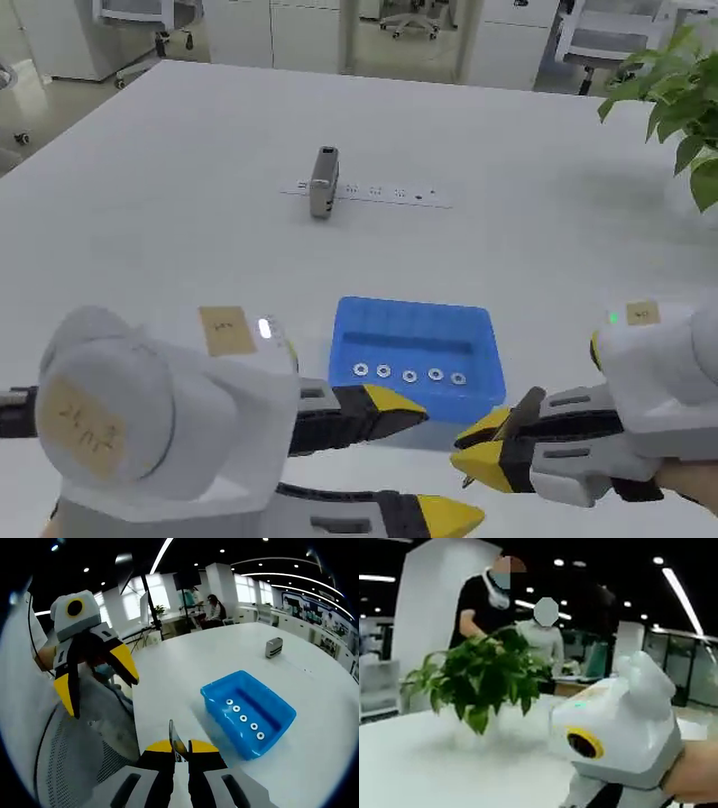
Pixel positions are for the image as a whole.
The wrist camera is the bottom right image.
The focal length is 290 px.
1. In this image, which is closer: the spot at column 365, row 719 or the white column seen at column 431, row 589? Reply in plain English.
The spot at column 365, row 719 is nearer.
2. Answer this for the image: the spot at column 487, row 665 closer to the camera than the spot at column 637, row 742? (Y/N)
N
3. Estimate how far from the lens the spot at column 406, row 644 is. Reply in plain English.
About 10.5 feet from the camera.
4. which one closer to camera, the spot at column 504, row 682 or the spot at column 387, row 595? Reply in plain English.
The spot at column 504, row 682 is in front.
